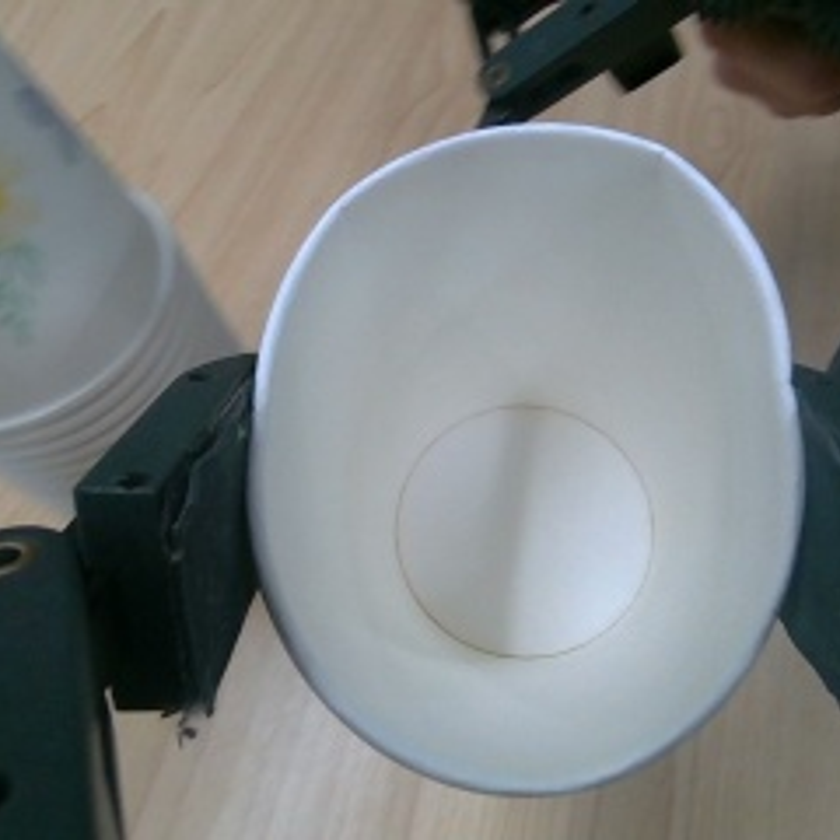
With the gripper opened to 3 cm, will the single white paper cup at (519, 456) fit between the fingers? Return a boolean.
false

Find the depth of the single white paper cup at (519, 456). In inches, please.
5.4 in

